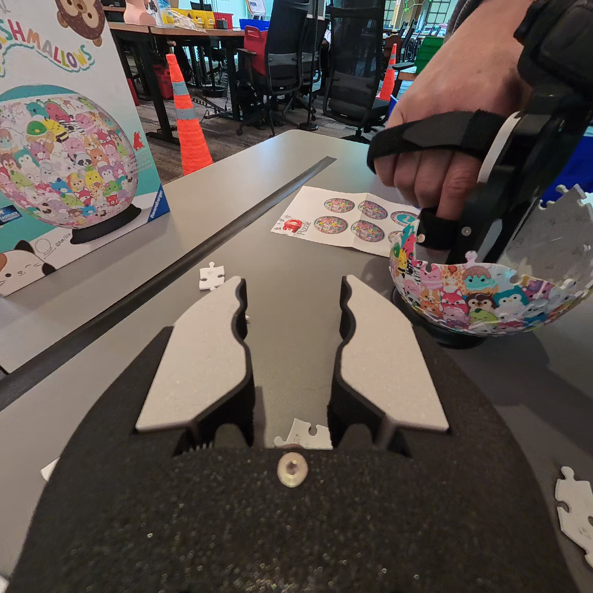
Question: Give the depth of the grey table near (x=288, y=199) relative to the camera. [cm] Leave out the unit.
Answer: 38.6

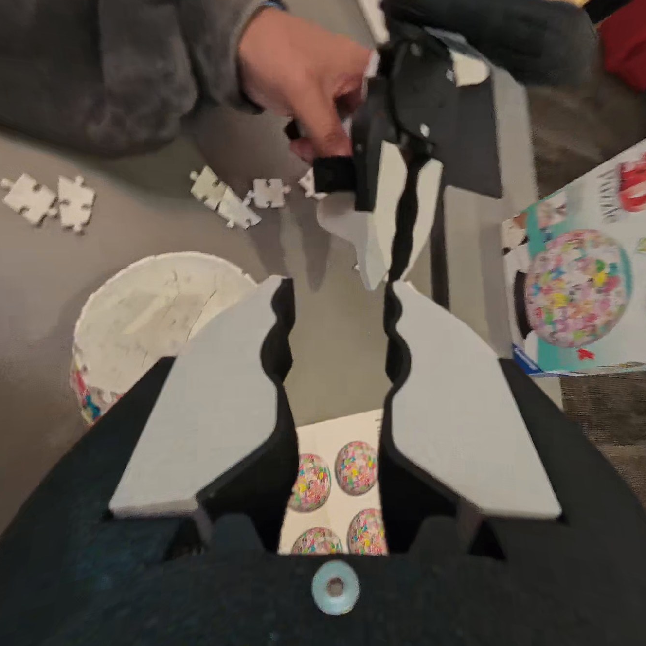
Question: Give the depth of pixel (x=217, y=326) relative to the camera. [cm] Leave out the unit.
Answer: 10.3

